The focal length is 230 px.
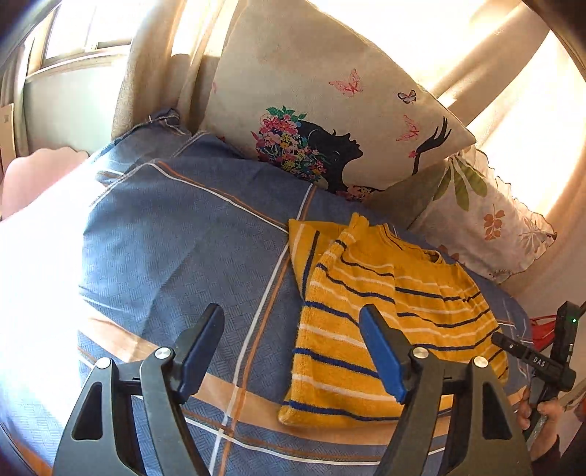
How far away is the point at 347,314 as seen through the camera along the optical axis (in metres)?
0.185

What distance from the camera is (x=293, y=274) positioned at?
0.786ft

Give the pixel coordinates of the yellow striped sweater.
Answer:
(348, 333)

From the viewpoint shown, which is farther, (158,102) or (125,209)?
(158,102)

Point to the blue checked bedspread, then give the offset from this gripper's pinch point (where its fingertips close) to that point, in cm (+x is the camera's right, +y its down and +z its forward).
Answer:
[176, 234], offset (-12.1, -4.7, 8.3)

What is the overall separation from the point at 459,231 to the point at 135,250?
0.555m

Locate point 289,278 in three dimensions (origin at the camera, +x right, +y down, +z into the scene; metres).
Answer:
(-0.002, 0.034, 0.234)

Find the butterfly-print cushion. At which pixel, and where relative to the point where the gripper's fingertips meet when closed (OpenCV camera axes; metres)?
[329,110], offset (0.047, -0.205, 0.112)

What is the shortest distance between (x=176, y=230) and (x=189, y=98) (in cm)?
30.1

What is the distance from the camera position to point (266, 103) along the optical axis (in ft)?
0.828

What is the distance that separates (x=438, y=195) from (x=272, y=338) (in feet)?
1.296

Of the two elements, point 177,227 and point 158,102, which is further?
point 158,102

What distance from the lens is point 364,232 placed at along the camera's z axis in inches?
12.26

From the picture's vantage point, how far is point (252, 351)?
0.552ft

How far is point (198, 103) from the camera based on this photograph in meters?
0.348

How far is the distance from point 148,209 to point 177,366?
0.210m

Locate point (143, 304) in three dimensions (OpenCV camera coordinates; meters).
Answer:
(-0.124, 0.049, 0.155)

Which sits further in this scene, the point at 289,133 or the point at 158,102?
the point at 158,102

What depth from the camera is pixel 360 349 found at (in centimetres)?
16.5

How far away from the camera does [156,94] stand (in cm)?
29.6
